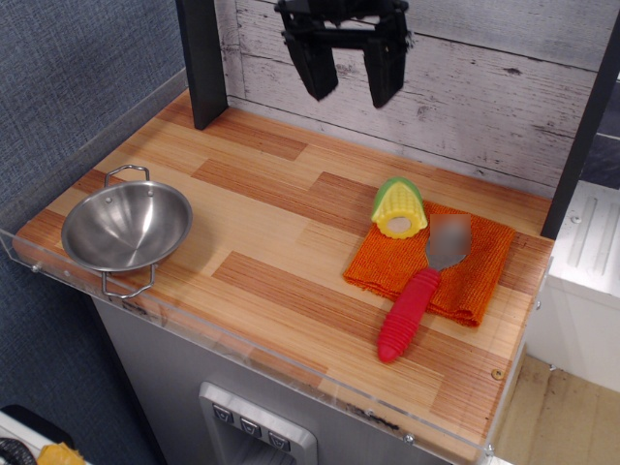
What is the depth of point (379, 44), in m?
0.361
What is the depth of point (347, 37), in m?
0.385
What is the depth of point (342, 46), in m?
0.392
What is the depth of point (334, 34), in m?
0.391
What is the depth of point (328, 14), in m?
0.372
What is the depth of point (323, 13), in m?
0.374
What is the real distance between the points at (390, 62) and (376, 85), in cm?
1.8
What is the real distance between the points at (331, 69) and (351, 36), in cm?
5.3
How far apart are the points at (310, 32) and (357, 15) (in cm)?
5.2
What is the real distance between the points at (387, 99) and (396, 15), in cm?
5.8
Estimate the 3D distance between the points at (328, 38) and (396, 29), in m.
0.054
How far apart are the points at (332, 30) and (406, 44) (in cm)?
5.8
